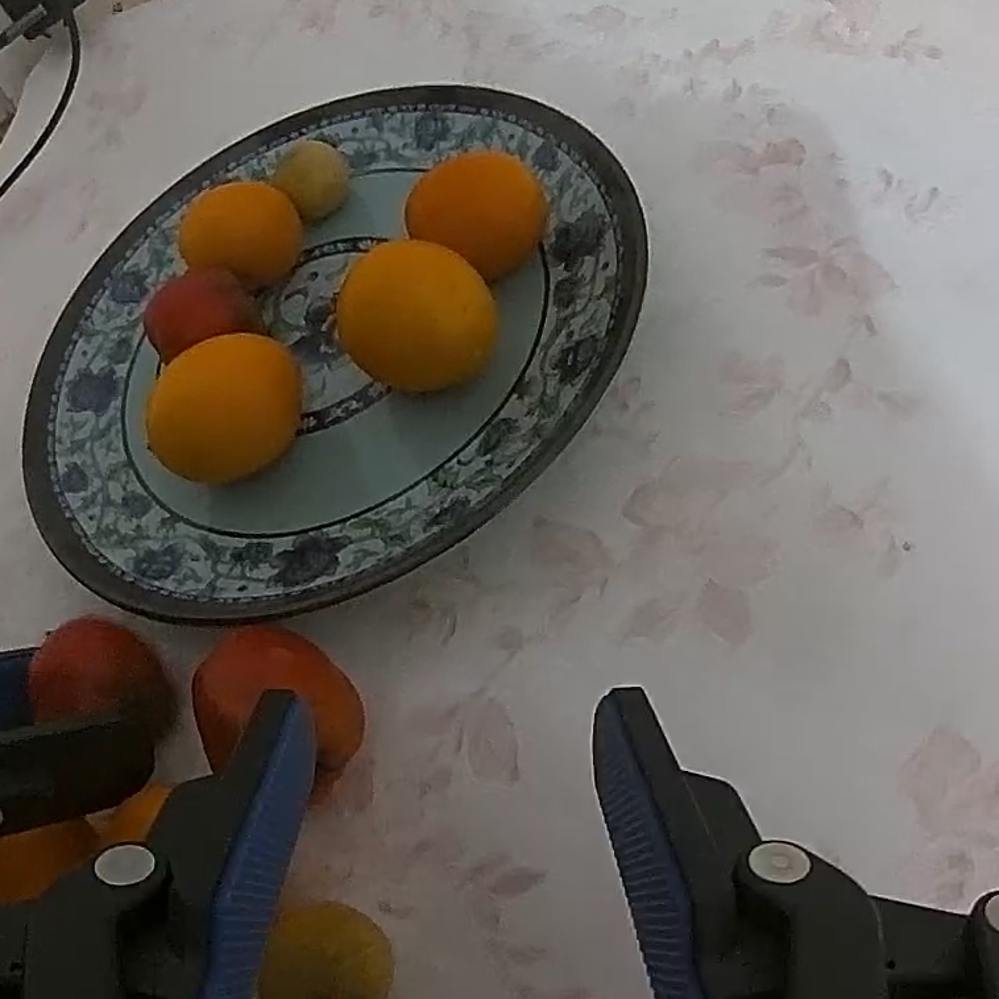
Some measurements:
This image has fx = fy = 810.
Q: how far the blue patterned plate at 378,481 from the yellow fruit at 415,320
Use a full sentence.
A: The segment joining the blue patterned plate at 378,481 and the yellow fruit at 415,320 has a length of 0.037m.
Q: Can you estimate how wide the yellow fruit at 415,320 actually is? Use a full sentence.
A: For the yellow fruit at 415,320, the width is 0.035m.
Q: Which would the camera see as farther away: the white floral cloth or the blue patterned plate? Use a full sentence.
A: Of the white floral cloth and the blue patterned plate, the one farther from the camera is the blue patterned plate.
